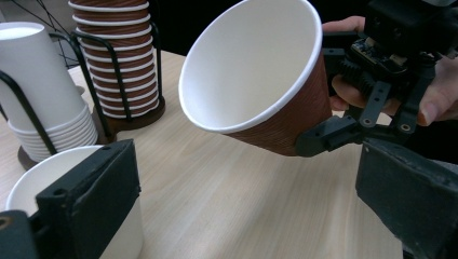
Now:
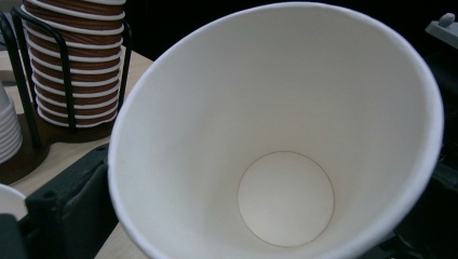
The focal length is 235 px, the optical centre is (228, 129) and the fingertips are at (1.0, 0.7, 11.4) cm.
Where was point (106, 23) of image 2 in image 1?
[138, 25]
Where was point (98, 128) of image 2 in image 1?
[148, 115]
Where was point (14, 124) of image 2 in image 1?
[90, 121]
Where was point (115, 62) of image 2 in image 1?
[150, 57]
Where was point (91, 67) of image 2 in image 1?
[134, 64]
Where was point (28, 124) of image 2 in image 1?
[100, 119]
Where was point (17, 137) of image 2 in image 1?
[94, 130]
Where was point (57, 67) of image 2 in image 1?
[110, 70]
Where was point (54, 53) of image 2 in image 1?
[106, 59]
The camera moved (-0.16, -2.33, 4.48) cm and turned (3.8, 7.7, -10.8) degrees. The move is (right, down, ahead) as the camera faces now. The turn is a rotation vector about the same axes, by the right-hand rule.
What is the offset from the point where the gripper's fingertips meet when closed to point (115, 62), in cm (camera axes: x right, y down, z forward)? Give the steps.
Same point in image 1: (150, 57)
Lens distortion: small
With the camera's turn undone = (150, 57) rotated by (-3.8, -7.7, 10.8) degrees = (130, 54)
Parallax in x = 130 − 115 = 15 px
Pixels from centre = 130 − 228 = -98 px
Depth = (focal length × move right − pixels from centre × move ahead) / parallax = (235 × (-0.16) − (-98) × 4.48) / 15 = (-37.6 − (-439.04)) / 15 = 401.44 / 15 = 26.8 cm
Right of the camera ≈ -13.0 cm
Down from the camera ≈ -7.8 cm
Offset = (right, down, depth) − fingertips = (-13.0, -7.8, 26.8) − (1.0, 0.7, 11.4) = (-14.0, -8.5, 15.4) cm
Is that point where the fingertips would close? no
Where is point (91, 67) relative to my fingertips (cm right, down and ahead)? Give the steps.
Same point in image 1: (134, 64)
Lens distortion: small
With the camera's turn undone = (134, 64) rotated by (-3.8, -7.7, 10.8) degrees = (111, 57)
Parallax in x = 111 − 91 = 20 px
Pixels from centre = 111 − 228 = -117 px
Depth = (focal length × move right − pixels from centre × move ahead) / parallax = (235 × (-0.16) − (-117) × 4.48) / 20 = (-37.6 − (-524.16)) / 20 = 486.56 / 20 = 24.3 cm
Right of the camera ≈ -14.4 cm
Down from the camera ≈ -6.5 cm
Offset = (right, down, depth) − fingertips = (-14.4, -6.5, 24.3) − (1.0, 0.7, 11.4) = (-15.4, -7.2, 12.9) cm
Is that point where the fingertips would close? no
